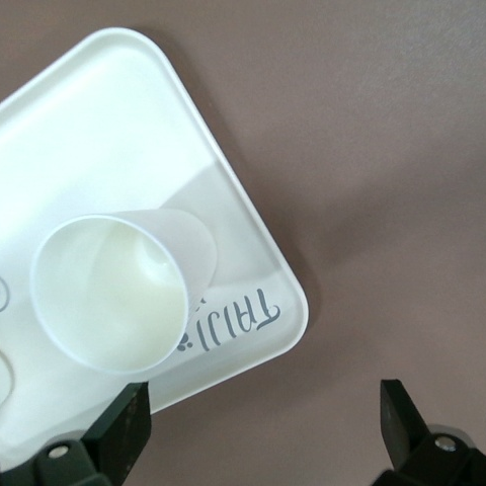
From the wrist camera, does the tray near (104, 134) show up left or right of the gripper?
Going by the photo, left.

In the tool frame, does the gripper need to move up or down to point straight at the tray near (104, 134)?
The gripper should go up.

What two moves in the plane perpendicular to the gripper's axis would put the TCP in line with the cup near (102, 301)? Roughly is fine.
The gripper should go 10 cm to the left and 2 cm up.

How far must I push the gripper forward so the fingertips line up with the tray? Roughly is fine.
Close to 9 cm.

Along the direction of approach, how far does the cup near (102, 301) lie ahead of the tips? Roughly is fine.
6 cm or so.

